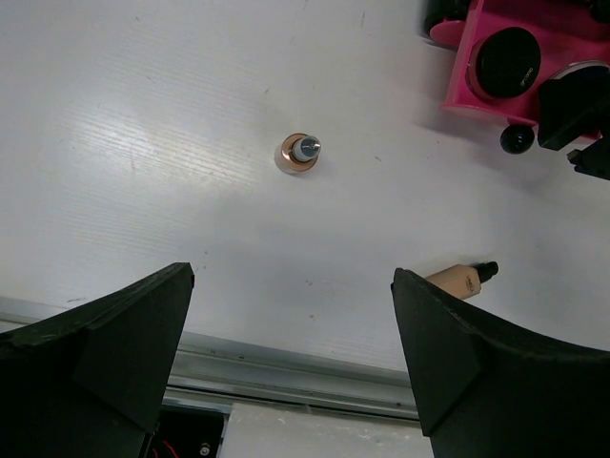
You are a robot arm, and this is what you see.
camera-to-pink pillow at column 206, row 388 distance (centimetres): No pink pillow visible.
metal rail position in the image: column 315, row 367
camera depth of the spot at column 310, row 208 (centimetres): 41.6
depth at the spot at column 566, row 62 (centimetres): 37.8
